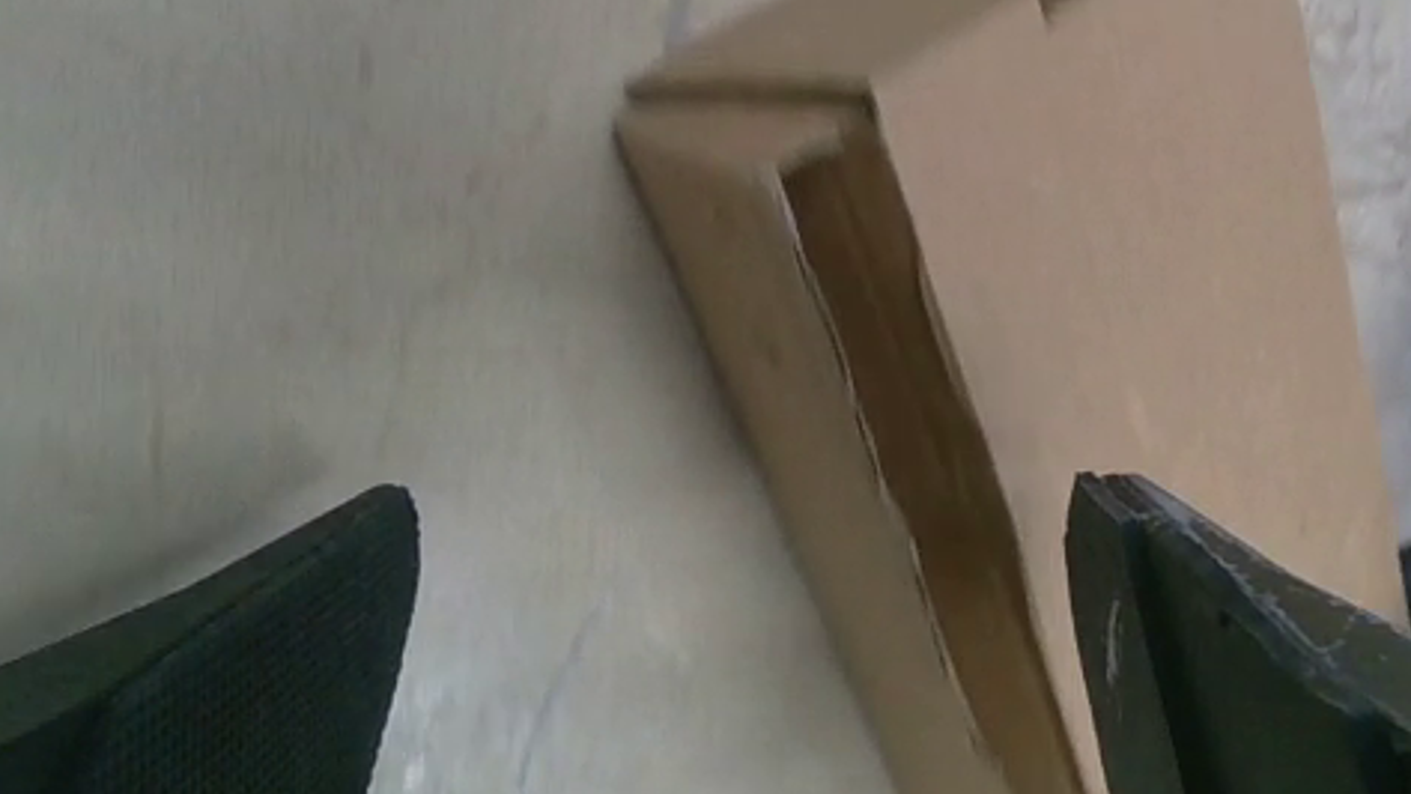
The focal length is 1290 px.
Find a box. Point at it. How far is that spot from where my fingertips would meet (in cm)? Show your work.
Where the fingertips would meet: at (758, 497), depth ≈ 14.8 cm
Box: at (979, 156), depth ≈ 15.4 cm
Ahead = object depth − fingertip depth = 15.4 − 14.8 = 0.6 cm
Right of the fingertips ≈ 2.6 cm
Down from the fingertips ≈ -4.0 cm
Distance = √(ahead² + right² + down²) = √(0.6² + 2.6² + (-4.0)²) = 4.8 cm
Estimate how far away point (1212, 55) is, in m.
0.185
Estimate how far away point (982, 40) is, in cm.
15.3
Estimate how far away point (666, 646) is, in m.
0.195
